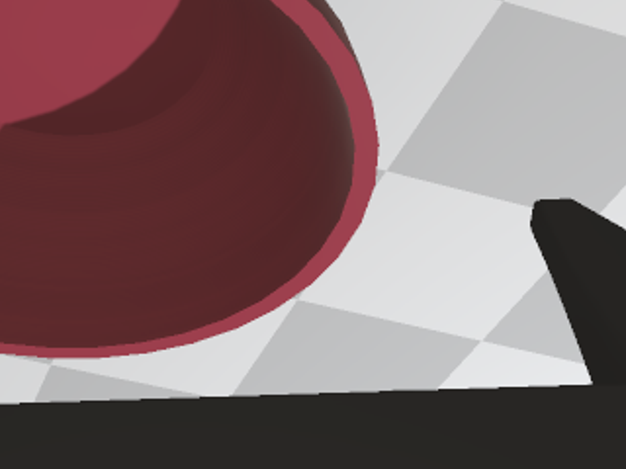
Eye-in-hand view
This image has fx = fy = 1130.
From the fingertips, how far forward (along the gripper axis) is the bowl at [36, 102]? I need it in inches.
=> 1.7
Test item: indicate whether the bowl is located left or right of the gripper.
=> left
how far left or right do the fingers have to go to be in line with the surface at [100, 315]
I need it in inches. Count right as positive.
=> -0.4
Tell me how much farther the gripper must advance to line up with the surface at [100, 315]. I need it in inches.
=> 1.0
